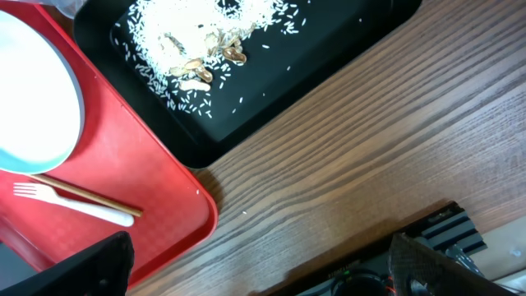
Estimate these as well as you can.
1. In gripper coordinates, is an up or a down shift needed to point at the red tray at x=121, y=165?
down
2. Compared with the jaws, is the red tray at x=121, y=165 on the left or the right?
left
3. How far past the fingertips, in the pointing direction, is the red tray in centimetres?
roughly 22.1 cm
